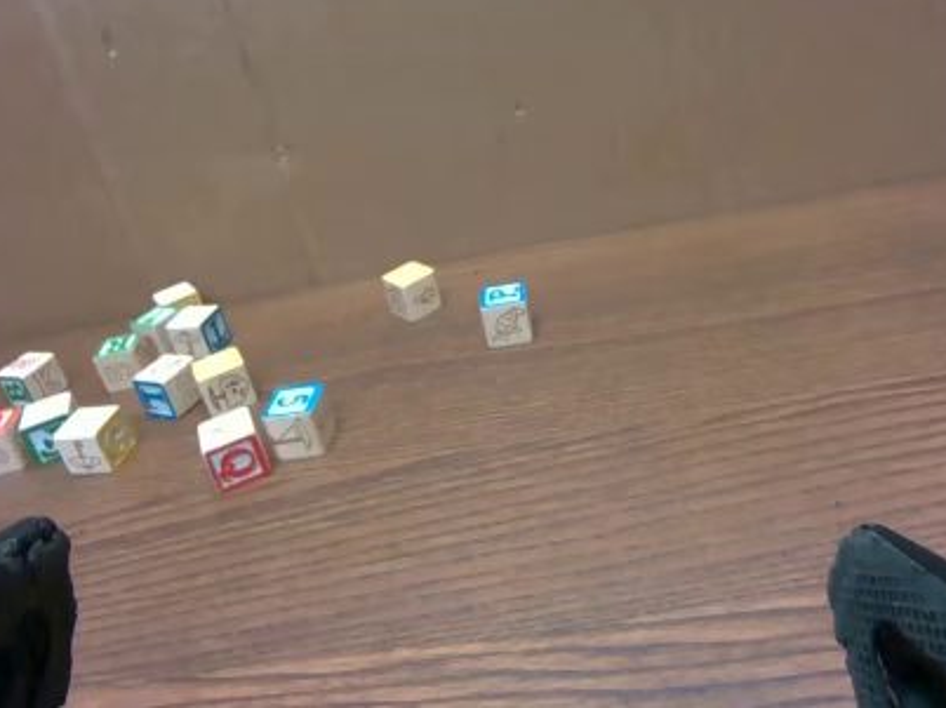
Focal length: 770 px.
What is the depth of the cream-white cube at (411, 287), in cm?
54.0
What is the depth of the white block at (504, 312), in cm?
49.2
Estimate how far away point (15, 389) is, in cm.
54.1
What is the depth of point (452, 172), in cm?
60.1
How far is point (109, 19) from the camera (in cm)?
55.7
